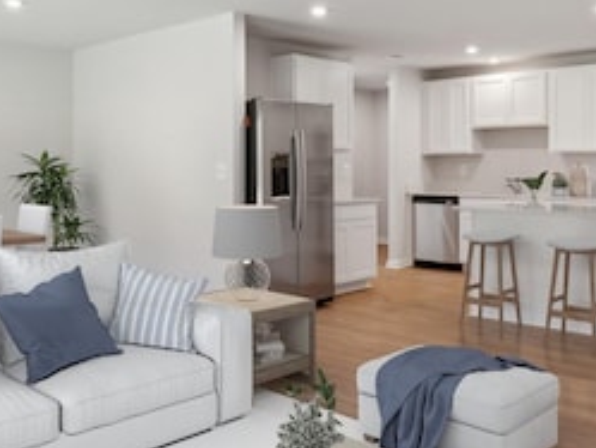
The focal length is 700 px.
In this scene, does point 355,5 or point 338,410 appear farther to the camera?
point 355,5

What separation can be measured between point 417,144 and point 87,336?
21.7 ft

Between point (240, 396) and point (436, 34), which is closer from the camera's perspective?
point (240, 396)

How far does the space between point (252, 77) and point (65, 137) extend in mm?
2181

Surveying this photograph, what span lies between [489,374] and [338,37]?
4312 millimetres

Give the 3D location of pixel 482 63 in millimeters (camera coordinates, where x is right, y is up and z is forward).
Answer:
(2232, 1989, 8583)

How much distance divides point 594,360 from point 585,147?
11.6 ft

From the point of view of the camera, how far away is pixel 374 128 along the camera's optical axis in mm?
11279

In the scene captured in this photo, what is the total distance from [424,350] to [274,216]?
3.37 ft

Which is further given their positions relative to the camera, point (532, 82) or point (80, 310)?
point (532, 82)

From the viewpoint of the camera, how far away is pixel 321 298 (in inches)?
260

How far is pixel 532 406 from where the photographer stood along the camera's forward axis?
10.2 ft

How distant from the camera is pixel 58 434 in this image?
282 cm

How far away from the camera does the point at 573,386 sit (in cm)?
426

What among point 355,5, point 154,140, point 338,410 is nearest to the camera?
point 338,410

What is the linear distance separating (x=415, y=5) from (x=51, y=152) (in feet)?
13.3

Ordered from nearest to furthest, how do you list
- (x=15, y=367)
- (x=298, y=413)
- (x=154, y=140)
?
(x=298, y=413)
(x=15, y=367)
(x=154, y=140)

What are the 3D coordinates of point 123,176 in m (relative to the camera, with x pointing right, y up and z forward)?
(-1.73, 0.49, 6.77)

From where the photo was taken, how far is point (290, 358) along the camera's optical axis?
405cm

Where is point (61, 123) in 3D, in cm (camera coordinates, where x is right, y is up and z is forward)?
(-253, 108, 722)

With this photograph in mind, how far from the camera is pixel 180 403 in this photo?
3.26 m

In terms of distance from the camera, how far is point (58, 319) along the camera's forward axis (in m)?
3.06

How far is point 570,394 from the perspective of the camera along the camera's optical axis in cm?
415
